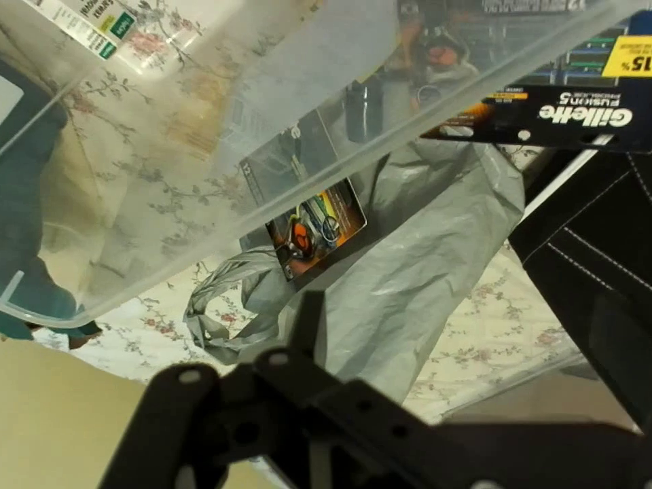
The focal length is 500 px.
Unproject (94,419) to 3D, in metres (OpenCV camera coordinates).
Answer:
(-0.484, 0.368, 1.091)

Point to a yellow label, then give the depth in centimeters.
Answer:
(647, 57), 33.3 centimeters

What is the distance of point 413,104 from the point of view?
0.705 ft

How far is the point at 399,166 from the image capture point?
464 mm

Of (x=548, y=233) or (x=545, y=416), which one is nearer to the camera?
(x=548, y=233)

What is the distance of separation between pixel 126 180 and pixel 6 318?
0.24 metres

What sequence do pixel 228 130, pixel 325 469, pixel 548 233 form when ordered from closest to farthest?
pixel 325 469
pixel 228 130
pixel 548 233

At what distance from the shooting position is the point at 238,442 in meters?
0.11

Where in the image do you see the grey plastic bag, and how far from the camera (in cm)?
(421,251), 40.6 cm

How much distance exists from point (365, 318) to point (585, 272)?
26.5cm

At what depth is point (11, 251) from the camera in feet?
1.36

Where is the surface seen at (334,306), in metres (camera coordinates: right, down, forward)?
(0.007, 0.050, 0.402)

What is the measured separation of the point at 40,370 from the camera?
1075mm

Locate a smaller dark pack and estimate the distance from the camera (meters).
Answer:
(322, 231), 0.464 meters

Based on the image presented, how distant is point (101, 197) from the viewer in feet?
2.17

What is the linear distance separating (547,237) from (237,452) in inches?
18.58

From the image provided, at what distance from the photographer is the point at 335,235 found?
0.45 m

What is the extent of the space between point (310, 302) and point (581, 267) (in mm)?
450

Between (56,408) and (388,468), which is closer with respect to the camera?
(388,468)

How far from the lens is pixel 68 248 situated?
0.65m
